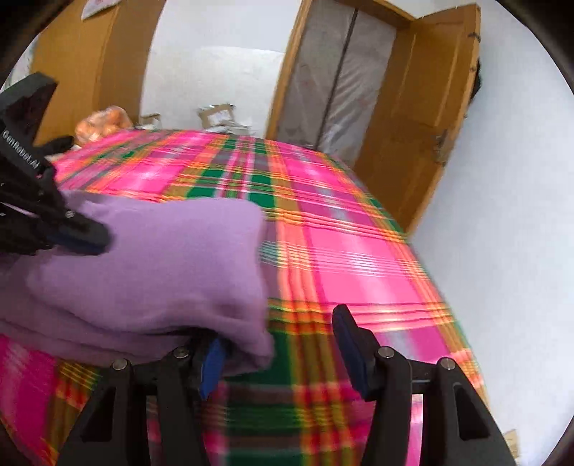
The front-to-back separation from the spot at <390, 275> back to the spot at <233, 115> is 949 mm.
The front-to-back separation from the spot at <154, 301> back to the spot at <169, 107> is 1035 mm.
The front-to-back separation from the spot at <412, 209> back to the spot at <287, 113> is 495 mm.
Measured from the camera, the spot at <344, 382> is 112 mm away.
